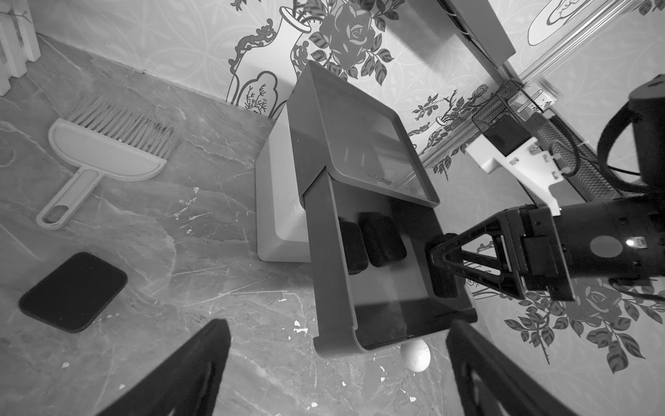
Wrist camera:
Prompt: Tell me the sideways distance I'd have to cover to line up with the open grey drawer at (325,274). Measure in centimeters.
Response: left by 0.9

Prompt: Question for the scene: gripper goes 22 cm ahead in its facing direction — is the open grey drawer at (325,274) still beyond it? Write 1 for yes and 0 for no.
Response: 0

